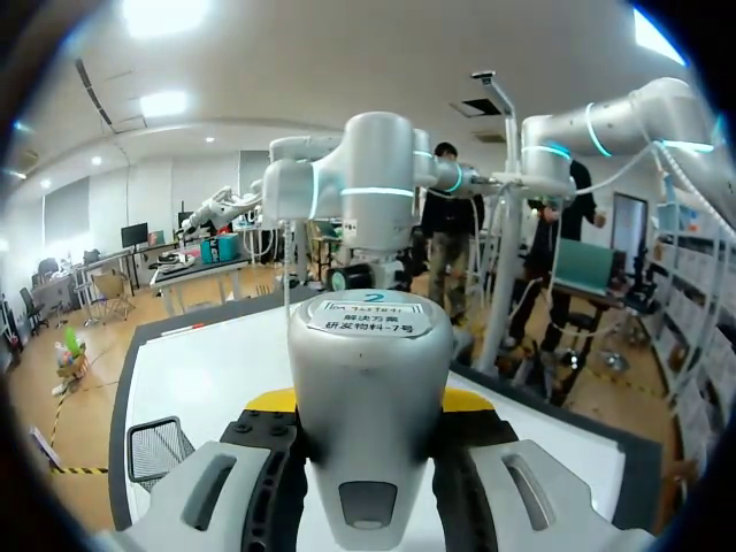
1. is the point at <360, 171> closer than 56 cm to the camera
yes
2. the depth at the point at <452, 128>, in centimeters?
347 cm
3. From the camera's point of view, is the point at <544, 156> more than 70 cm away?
no
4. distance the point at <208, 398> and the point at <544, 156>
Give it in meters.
0.81 m
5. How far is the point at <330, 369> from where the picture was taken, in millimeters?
65 mm
